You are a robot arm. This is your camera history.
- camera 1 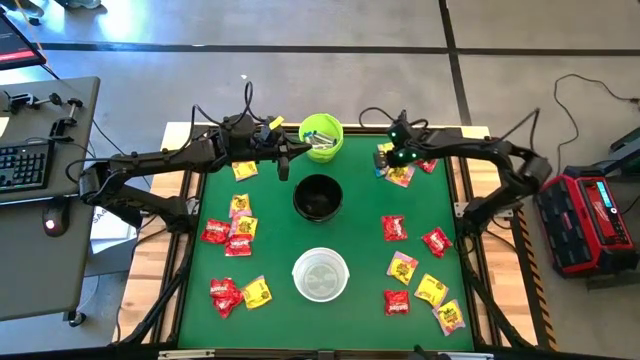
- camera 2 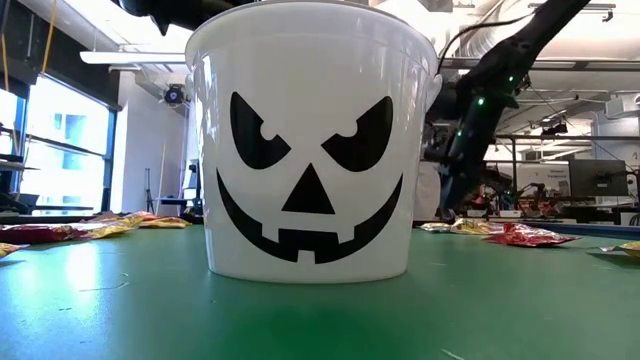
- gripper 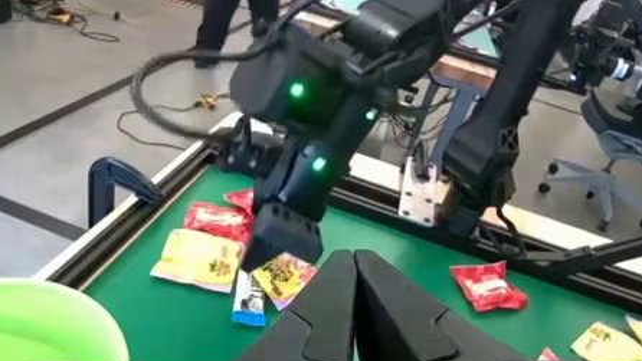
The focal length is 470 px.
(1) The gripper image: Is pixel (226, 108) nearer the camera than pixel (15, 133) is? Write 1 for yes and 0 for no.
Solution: 0
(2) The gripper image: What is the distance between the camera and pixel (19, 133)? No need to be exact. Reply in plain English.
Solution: About 2.1 m from the camera.
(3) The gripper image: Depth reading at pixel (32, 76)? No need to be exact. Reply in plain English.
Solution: Close to 2.6 m.
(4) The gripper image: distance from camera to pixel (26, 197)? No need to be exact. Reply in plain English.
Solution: Approximately 1.8 m.
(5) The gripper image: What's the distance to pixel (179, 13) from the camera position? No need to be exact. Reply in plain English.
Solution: 4.3 m.
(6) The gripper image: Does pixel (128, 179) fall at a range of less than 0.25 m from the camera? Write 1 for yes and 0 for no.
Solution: 0
